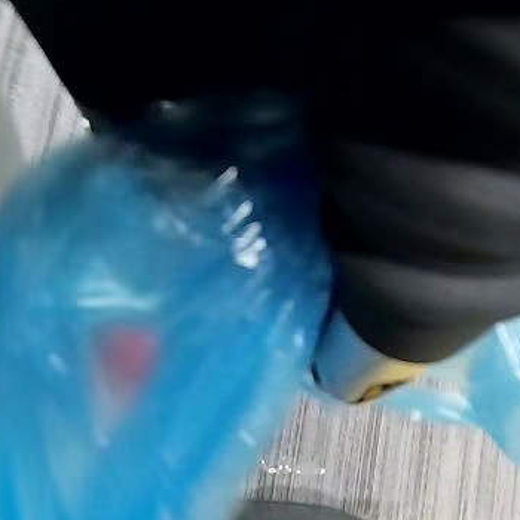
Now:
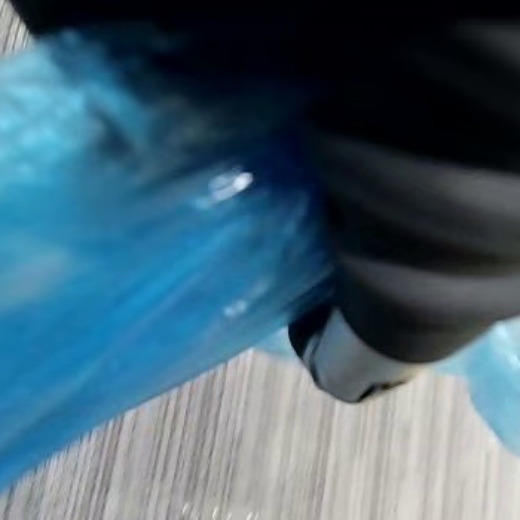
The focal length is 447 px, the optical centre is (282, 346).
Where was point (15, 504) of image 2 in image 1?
hidden
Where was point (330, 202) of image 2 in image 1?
on the gripper
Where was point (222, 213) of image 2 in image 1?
hidden
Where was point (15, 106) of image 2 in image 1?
hidden
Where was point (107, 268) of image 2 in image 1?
hidden
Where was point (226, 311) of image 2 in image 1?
hidden
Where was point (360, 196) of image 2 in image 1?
on the gripper
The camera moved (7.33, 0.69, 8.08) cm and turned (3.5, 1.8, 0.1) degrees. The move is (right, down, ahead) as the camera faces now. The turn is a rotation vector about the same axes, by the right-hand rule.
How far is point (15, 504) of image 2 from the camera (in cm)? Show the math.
Same point in image 1: hidden, so can't triangulate
Depth by eye ≈ 47.1 cm
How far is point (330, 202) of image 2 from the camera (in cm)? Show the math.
Same point in image 1: it moves with the camera, so can't triangulate
Depth by eye ≈ 9.1 cm
